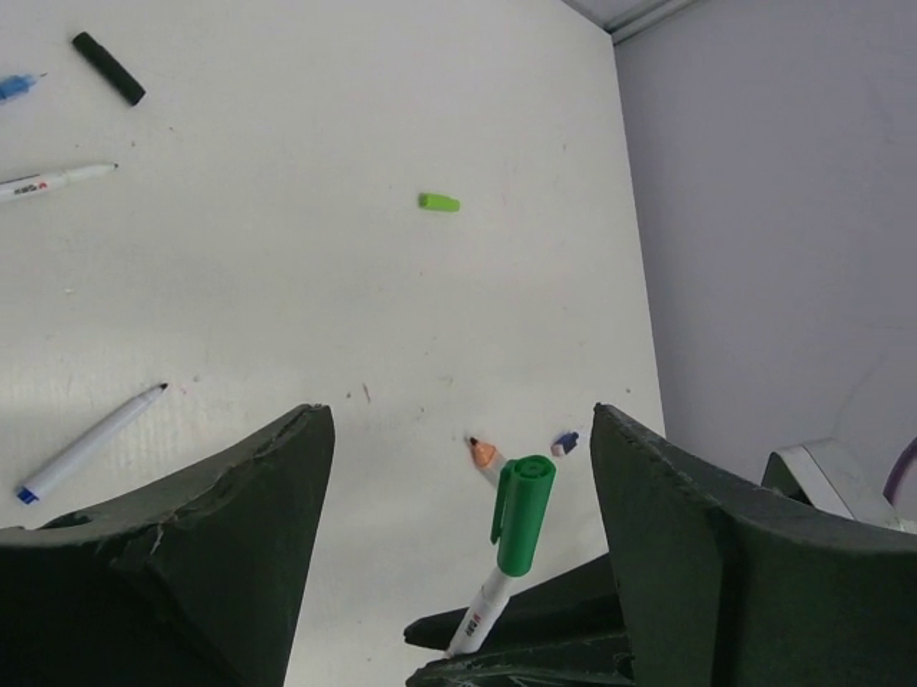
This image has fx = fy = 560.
Q1. In pixel coordinates where y counts downward from the top row, which of the light green cap at (431,201) or the dark green cap at (526,478) has the smaller y value?
A1. the light green cap

Q2. If this picture were rotated 90 degrees counterclockwise, which of the light green cap at (431,201) or the dark green cap at (526,478) would be further left?
A2. the light green cap

Q3. Should the photographer's focus distance for the light green cap at (431,201) be set farther or nearer compared with that for the dark green cap at (526,478)?
A3. farther

